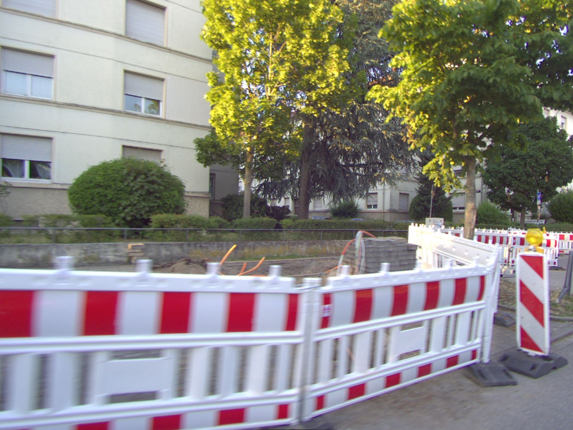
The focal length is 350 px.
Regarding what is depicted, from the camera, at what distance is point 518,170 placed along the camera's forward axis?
23520 millimetres

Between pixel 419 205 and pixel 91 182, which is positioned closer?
pixel 91 182

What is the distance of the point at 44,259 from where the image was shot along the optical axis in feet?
25.2

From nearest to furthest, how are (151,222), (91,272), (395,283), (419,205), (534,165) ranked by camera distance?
(395,283) < (91,272) < (151,222) < (534,165) < (419,205)

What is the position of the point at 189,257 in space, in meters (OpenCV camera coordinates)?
(-2.19, 0.92, 8.05)

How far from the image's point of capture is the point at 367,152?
62.9ft

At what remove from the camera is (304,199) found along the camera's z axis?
1897cm

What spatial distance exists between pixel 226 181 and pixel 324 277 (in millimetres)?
17858

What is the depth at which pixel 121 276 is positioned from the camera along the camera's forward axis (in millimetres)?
6439

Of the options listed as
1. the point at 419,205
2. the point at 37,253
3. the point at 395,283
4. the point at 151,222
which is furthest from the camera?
the point at 419,205

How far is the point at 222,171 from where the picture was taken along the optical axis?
23956mm

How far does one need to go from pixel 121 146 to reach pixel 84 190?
5.64 metres

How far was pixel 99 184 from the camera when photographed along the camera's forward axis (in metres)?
9.79

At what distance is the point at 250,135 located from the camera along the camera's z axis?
12635 millimetres

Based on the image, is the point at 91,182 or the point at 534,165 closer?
the point at 91,182

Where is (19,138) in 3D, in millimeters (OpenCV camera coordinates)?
(-9859, -2698, 13291)

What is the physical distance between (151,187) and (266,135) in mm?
4120

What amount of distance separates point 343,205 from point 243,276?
2741 centimetres

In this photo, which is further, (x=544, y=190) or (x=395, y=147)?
(x=544, y=190)

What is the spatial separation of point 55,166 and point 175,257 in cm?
830

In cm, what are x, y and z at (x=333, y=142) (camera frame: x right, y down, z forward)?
(192, -284, 1429)

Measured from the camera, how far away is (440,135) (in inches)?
358

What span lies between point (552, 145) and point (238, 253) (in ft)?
79.5
